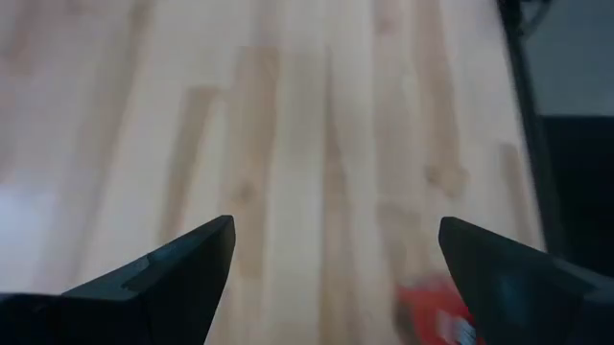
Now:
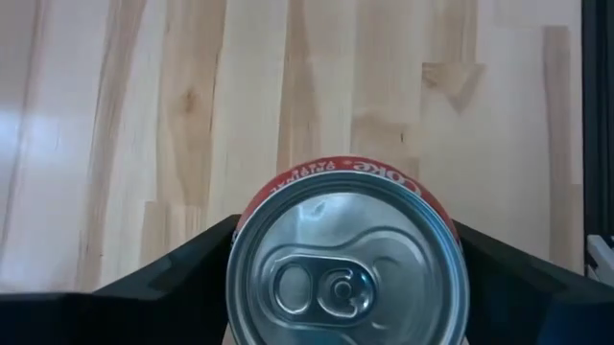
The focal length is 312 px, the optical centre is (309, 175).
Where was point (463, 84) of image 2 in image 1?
[453, 182]
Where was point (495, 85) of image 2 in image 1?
[475, 183]
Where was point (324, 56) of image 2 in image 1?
[352, 159]
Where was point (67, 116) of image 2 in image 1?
[137, 201]
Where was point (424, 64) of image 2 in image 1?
[425, 167]
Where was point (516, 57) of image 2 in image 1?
[486, 163]
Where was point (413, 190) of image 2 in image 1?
moved
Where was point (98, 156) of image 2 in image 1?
[163, 237]
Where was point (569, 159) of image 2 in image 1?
[531, 236]
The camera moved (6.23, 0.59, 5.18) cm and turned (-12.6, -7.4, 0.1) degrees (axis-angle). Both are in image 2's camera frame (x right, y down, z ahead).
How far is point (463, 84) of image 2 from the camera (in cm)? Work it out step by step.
In image 1: (453, 182)
Lens distortion: small
Without the rotation = (453, 182) rotated by (12.6, 7.4, -0.1) degrees = (509, 110)
Disparity in x = 509 - 463 = 46 px
Pixels from centre = 509 - 309 = 200 px
Depth = (focal length · move right - pixels from centre · move ahead) / disparity = (312 · 6.23 - 200 · 5.18) / 46 = (1943.76 - 1036) / 46 = 907.76 / 46 = 19.7 cm
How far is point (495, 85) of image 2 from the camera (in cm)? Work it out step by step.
In image 1: (475, 183)
Lens distortion: small
Without the rotation = (475, 183) rotated by (12.6, 7.4, -0.1) degrees = (535, 111)
Disparity in x = 535 - 495 = 40 px
Pixels from centre = 535 - 309 = 226 px
Depth = (focal length · move right - pixels from centre · move ahead) / disparity = (312 · 6.23 - 226 · 5.18) / 40 = (1943.76 - 1170.68) / 40 = 773.08 / 40 = 19.3 cm
